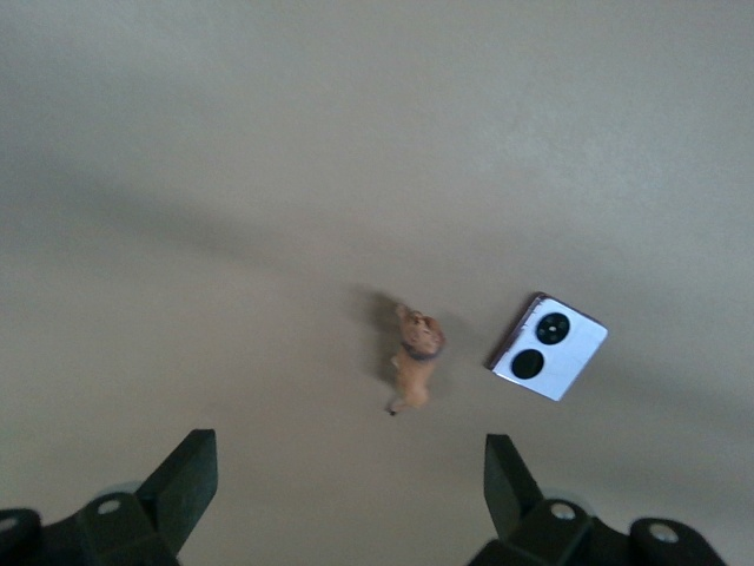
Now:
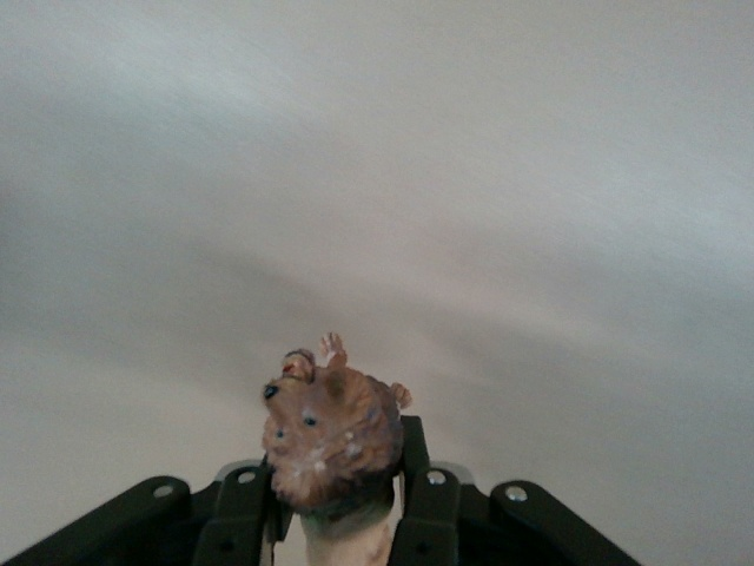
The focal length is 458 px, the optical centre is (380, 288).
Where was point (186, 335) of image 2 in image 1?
[128, 102]
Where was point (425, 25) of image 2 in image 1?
out of view
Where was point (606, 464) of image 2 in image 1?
[431, 211]
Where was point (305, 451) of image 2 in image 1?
moved
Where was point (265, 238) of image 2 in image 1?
[191, 24]
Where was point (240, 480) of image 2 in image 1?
on the gripper
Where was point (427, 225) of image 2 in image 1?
[310, 22]
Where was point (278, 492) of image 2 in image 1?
on the gripper
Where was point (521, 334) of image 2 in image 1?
[374, 110]
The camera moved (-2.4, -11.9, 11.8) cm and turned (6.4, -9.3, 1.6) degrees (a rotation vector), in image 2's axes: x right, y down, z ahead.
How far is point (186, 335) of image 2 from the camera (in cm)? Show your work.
Same point in image 1: (128, 102)
Lens distortion: small
Without the rotation = (128, 102) rotated by (-6.4, 9.3, -1.6) degrees = (221, 175)
Disparity in y = 175 − 335 = -160 px
Pixels from centre = 175 − 288 = -113 px
Depth = (focal length × move down − pixels from centre × move ahead) ÷ disparity = (458 × (-11.9) − (-113) × 11.8) ÷ (-160) = (-5450.2 − (-1333.4)) ÷ (-160) = -4116.8 ÷ (-160) = 25.7 cm
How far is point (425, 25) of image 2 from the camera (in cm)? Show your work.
Same point in image 1: out of view, so can't triangulate
Depth ≈ 20.6 cm
